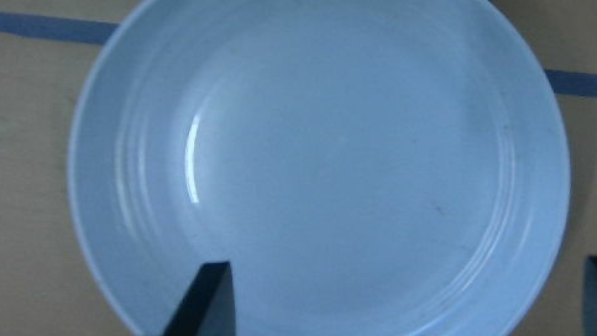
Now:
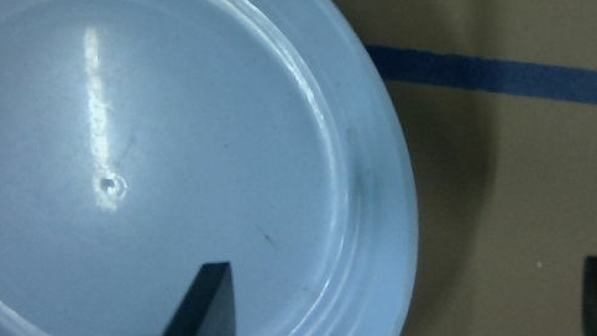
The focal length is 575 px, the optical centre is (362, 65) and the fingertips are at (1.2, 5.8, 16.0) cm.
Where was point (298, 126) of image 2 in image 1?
[470, 126]
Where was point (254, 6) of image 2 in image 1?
[446, 42]
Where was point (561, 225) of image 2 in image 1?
out of view
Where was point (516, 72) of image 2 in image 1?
out of view
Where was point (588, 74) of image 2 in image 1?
out of view
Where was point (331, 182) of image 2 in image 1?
[492, 166]
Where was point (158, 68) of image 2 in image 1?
[369, 84]
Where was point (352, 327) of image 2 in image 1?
[504, 271]
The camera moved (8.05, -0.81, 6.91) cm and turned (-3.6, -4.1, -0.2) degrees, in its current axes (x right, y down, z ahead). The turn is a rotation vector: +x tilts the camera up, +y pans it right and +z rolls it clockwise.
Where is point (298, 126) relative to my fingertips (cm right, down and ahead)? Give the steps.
In image 1: (470, 126)
Lens distortion: small
Corrected for the turn = (470, 126) rotated by (3.6, 4.1, 0.2) degrees = (512, 91)
Parallax in x = 512 - 298 = 214 px
Pixels from centre = 512 - 362 = 150 px
Depth = (focal length * move right - pixels from centre * move ahead) / parallax = (575 * 8.05 - 150 * 6.91) / 214 = (4628.75 - 1036.5) / 214 = 3592.25 / 214 = 16.8 cm
Right of the camera = (x - centre x) * depth / focal length = (298 - 362) * 16.8 / 575 = -1.9 cm
Down from the camera = (y - centre y) * depth / focal length = (126 - 65) * 16.8 / 575 = 1.8 cm
From the fingertips = (right, down, depth) - fingertips = (-1.9, 1.8, 16.8) - (1.2, 5.8, 16.0) = (-3.1, -4.0, 0.8) cm
Between the fingers? no
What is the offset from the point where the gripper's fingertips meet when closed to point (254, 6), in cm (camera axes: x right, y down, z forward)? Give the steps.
In image 1: (446, 42)
Lens distortion: small
Corrected for the turn = (446, 42) rotated by (3.6, 4.1, 0.2) degrees = (489, 5)
Parallax in x = 489 - 254 = 235 px
Pixels from centre = 489 - 362 = 127 px
Depth = (focal length * move right - pixels from centre * move ahead) / parallax = (575 * 8.05 - 127 * 6.91) / 235 = (4628.75 - 877.57) / 235 = 3751.18 / 235 = 16.0 cm
Right of the camera = (x - centre x) * depth / focal length = (254 - 362) * 16.0 / 575 = -3.0 cm
Down from the camera = (y - centre y) * depth / focal length = (6 - 65) * 16.0 / 575 = -1.6 cm
From the fingertips = (right, down, depth) - fingertips = (-3.0, -1.6, 16.0) - (1.2, 5.8, 16.0) = (-4.2, -7.4, 0.0) cm
Between the fingers? no
